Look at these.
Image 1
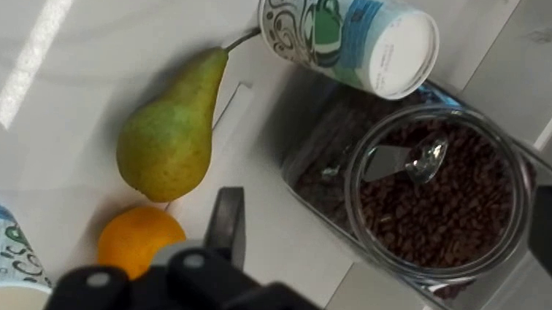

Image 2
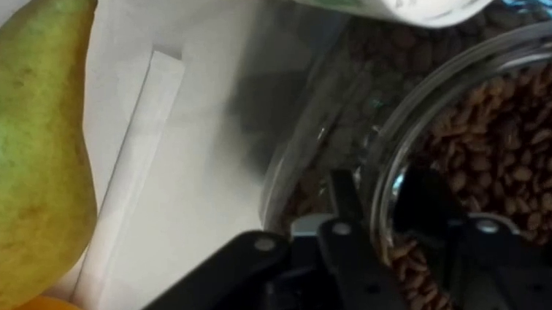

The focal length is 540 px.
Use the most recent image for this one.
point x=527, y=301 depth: 9.3 cm
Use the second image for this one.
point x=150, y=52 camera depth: 22.2 cm
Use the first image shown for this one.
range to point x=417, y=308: 54.4 cm
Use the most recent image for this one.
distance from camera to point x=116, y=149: 23.4 cm
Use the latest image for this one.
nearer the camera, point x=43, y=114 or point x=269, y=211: Point x=43, y=114
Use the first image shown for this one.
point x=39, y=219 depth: 38.4 cm
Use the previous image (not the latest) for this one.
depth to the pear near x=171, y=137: 34.7 cm
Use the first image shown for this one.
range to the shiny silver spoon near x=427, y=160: 44.0 cm
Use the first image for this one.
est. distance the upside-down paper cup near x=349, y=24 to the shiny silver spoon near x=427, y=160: 15.9 cm
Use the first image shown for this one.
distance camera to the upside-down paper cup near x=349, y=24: 33.4 cm
